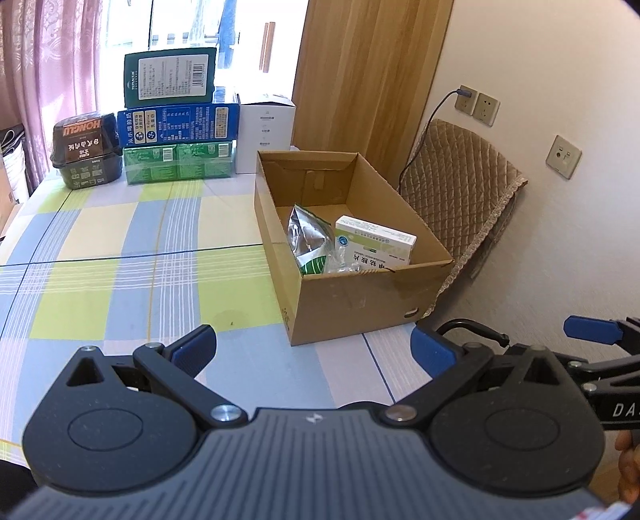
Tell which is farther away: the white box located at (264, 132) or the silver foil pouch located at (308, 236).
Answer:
The white box
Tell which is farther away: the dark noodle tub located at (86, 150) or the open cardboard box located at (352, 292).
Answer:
The dark noodle tub
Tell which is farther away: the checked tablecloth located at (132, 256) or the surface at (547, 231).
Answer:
The surface at (547, 231)
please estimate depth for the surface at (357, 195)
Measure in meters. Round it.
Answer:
0.61 meters
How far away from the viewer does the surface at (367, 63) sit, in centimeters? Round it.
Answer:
78 centimeters
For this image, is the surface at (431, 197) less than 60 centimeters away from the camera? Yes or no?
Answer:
No
